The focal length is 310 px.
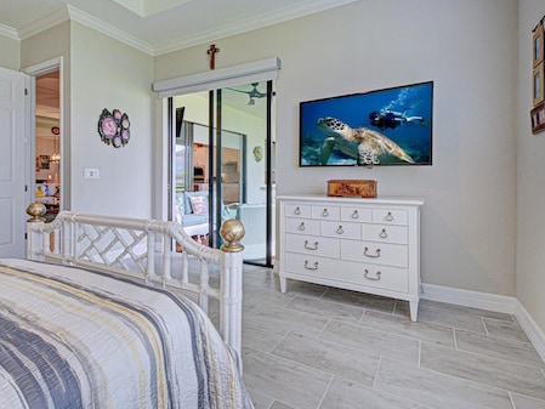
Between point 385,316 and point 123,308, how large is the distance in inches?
75.1

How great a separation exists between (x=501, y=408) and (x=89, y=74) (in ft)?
13.6

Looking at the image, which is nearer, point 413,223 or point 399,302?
point 413,223

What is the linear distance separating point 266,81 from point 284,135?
0.69 metres

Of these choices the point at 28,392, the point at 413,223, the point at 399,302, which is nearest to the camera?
the point at 28,392

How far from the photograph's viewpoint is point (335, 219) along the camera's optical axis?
2430 millimetres

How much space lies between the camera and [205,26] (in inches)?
129

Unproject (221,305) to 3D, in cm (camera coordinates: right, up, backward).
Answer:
(-20, -39, -122)

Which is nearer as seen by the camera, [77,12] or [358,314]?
[358,314]

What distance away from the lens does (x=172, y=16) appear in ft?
10.1

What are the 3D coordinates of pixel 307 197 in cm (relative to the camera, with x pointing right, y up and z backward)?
(29, 7, -254)

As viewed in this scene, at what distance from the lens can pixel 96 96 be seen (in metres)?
3.25

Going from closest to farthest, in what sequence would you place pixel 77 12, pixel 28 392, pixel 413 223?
pixel 28 392, pixel 413 223, pixel 77 12

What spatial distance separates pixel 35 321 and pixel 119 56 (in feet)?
11.5

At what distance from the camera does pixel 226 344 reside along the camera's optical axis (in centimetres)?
118

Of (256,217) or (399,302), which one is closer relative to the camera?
(399,302)

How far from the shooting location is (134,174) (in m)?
3.76

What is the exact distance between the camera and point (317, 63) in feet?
9.48

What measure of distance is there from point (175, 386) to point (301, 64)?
2846mm

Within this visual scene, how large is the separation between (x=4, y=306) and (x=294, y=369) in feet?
4.32

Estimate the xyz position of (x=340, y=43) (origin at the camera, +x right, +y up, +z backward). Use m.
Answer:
(0.63, 1.51, -2.78)

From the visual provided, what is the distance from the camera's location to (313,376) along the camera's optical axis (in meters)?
1.63

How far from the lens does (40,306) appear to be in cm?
96
